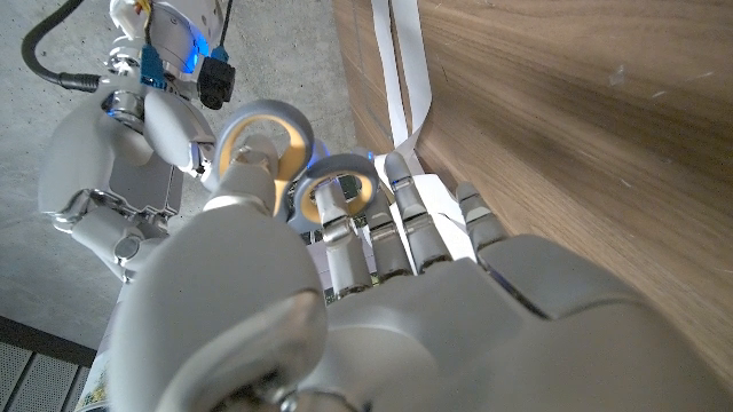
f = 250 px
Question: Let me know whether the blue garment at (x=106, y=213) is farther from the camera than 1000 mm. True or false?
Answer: not visible

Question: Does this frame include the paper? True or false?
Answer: true

